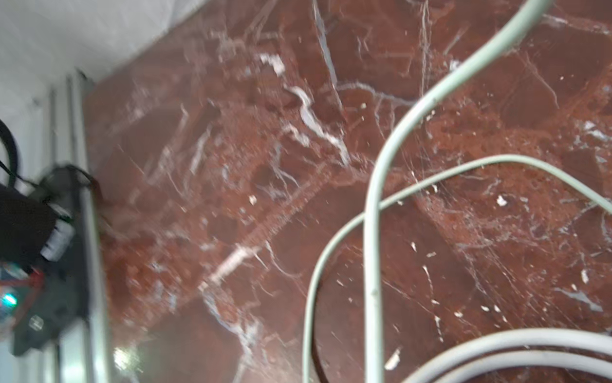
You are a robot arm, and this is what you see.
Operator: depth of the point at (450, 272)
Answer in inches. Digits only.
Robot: 7.3
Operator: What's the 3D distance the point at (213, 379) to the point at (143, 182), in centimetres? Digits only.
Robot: 21.4
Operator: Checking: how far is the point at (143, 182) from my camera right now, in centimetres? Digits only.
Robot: 36.2
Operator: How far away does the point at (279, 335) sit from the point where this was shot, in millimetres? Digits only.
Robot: 214
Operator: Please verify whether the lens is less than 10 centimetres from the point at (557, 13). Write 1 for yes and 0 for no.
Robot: 0
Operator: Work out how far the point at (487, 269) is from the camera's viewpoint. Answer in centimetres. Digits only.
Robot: 17.7
